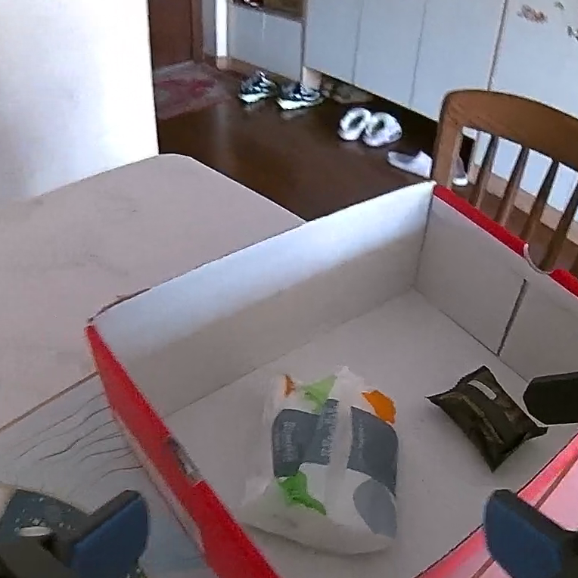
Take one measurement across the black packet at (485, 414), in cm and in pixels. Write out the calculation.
Physical size ~ 4.0 cm
Edges: (464, 434), (508, 395)
Size in the image = sqrt((508 - 464)**2 + (434 - 395)**2) = 59 px
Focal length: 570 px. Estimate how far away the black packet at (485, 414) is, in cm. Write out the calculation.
Distance = focal length * physical size / size in the image = 570 * 4.0 / 59 = 38.6 cm
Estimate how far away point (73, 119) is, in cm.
112.0
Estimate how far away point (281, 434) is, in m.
0.343
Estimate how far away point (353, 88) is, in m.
2.362
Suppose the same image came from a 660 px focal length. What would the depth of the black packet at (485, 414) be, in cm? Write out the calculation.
Distance = focal length * physical size / size in the image = 660 * 4.0 / 59 = 44.7 cm
